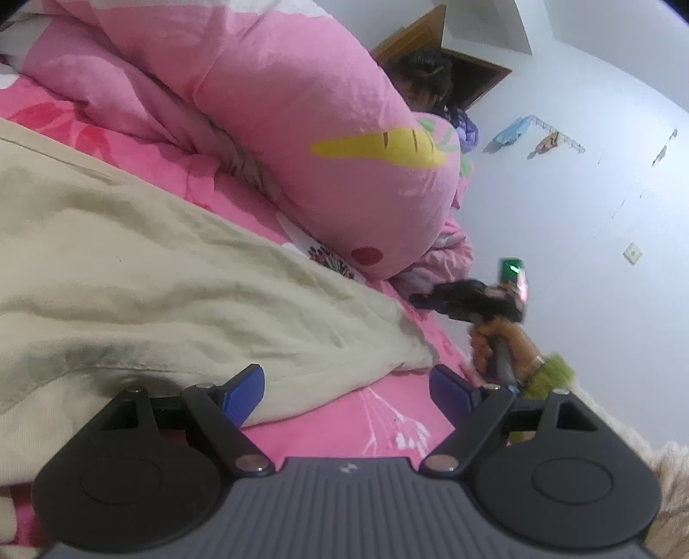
Input: Is the beige garment at (151, 280) further back in the scene than point (619, 301)? Return a boolean.
Output: false
Input: nearer the camera? point (590, 110) or the pink bed sheet at (345, 430)
Output: the pink bed sheet at (345, 430)
Input: I'd like the distance from the camera to the white wall at (581, 237). No need to be exact.
Output: 1210 millimeters
Input: How much further away from here is point (532, 300) than point (105, 353)? No need to be exact.
Output: 1217 millimeters
